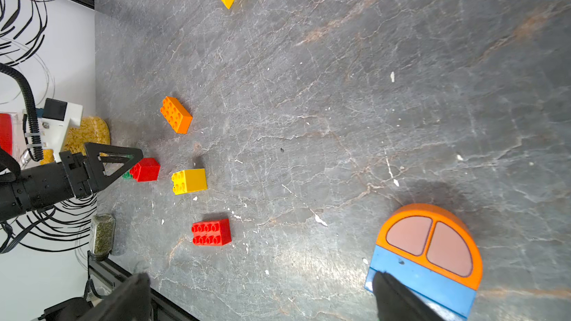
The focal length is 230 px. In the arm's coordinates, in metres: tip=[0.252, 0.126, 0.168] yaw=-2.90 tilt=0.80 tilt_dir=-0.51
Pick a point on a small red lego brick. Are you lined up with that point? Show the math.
Small red lego brick: at (144, 170)
Going straight down, the gripper lands at: (363, 217)
Error right in the picture ≈ -0.380 m
Error up in the picture ≈ 0.036 m
Picture right, in the arm's axes = (cos(yaw), sin(yaw)) = (cos(-2.90), sin(-2.90)) = (-0.971, -0.239)
Picture up, in the arm's axes = (-sin(yaw), cos(yaw)) = (0.239, -0.971)
Move = error right × picture right + error up × picture up = -0.380 × (-0.971, -0.239) + 0.036 × (0.239, -0.971) = (0.378, 0.056) m
Goal = tip + move = (0.252, 0.126) + (0.378, 0.056) = (0.630, 0.182) m
Distance to move = √(0.378² + 0.056²) = 0.382 m
Lined up (within 0.02 m)? 0.382 ≥ 0.02, so no
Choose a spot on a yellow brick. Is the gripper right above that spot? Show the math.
Yellow brick: at (190, 182)
Going straight down, the gripper lands at: (363, 217)
Error right in the picture ≈ -0.239 m
Error up in the picture ≈ 0.022 m
Picture right, in the arm's axes = (cos(yaw), sin(yaw)) = (cos(-2.90), sin(-2.90)) = (-0.971, -0.239)
Picture up, in the arm's axes = (-sin(yaw), cos(yaw)) = (0.239, -0.971)
Move = error right × picture right + error up × picture up = -0.239 × (-0.971, -0.239) + 0.022 × (0.239, -0.971) = (0.237, 0.036) m
Goal = tip + move = (0.252, 0.126) + (0.237, 0.036) = (0.489, 0.162) m
Distance to move = √(0.237² + 0.036²) = 0.240 m
Lined up (within 0.02 m)? 0.240 ≥ 0.02, so no
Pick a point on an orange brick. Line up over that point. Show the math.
Orange brick: at (178, 118)
Going straight down, the gripper lands at: (363, 217)
Error right in the picture ≈ -0.278 m
Error up in the picture ≈ 0.119 m
Picture right, in the arm's axes = (cos(yaw), sin(yaw)) = (cos(-2.90), sin(-2.90)) = (-0.971, -0.239)
Picture up, in the arm's axes = (-sin(yaw), cos(yaw)) = (0.239, -0.971)
Move = error right × picture right + error up × picture up = -0.278 × (-0.971, -0.239) + 0.119 × (0.239, -0.971) = (0.298, -0.049) m
Goal = tip + move = (0.252, 0.126) + (0.298, -0.049) = (0.550, 0.077) m
Distance to move = √(0.298² + (-0.049)²) = 0.302 m
Lined up before moving (within 0.02 m)? 0.302 ≥ 0.02, so no
